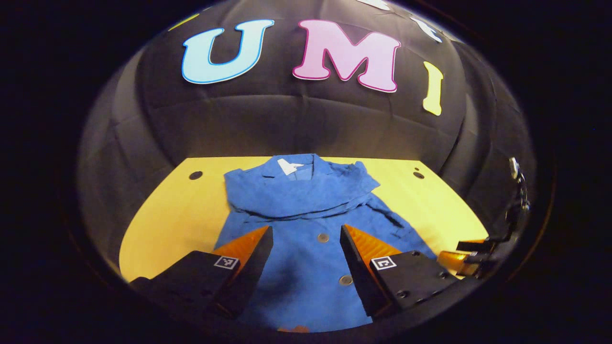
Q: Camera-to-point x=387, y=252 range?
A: about 8.3 centimetres
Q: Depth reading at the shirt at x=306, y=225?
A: about 28.1 centimetres
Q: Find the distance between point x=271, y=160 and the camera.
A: about 49.5 centimetres
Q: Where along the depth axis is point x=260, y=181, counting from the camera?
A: about 38.6 centimetres
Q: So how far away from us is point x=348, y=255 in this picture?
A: about 10.5 centimetres
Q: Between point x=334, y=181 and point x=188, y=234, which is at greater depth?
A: point x=334, y=181
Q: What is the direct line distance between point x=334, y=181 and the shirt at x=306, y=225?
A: about 16.9 centimetres
